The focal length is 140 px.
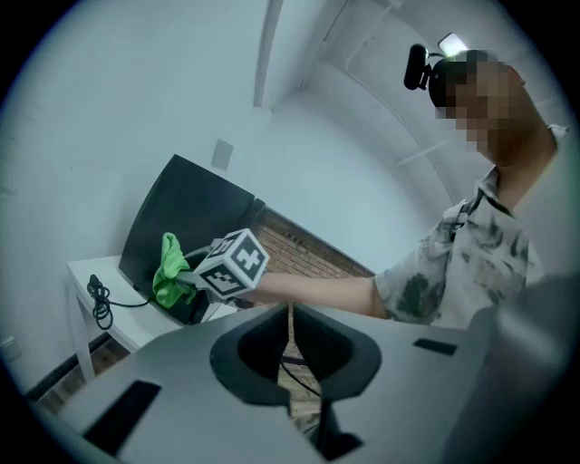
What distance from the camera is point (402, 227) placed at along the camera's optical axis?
166.6 centimetres

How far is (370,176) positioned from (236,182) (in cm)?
153.3

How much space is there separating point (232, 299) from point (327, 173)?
1410mm

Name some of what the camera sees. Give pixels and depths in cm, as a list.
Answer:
- fridge (187, 217): 34.8 cm
- cloth (169, 270): 19.9 cm

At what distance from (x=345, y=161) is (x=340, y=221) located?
713 mm

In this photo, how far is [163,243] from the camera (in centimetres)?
20.0

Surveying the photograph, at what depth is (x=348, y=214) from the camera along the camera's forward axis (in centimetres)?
137.3

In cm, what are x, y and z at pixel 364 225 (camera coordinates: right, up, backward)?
(84.1, 7.9, -144.0)

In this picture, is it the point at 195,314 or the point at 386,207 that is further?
the point at 386,207

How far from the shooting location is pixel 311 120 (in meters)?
1.314

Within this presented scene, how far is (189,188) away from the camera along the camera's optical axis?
1.167 ft

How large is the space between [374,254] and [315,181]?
1.103 m

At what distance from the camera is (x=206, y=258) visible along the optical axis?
181 mm

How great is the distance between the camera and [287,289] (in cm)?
22.6

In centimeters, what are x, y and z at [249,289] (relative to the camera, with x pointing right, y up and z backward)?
(-5.6, -7.9, -17.6)

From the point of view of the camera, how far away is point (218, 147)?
0.884m

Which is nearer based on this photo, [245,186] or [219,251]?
[219,251]

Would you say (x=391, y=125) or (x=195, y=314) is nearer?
(x=195, y=314)
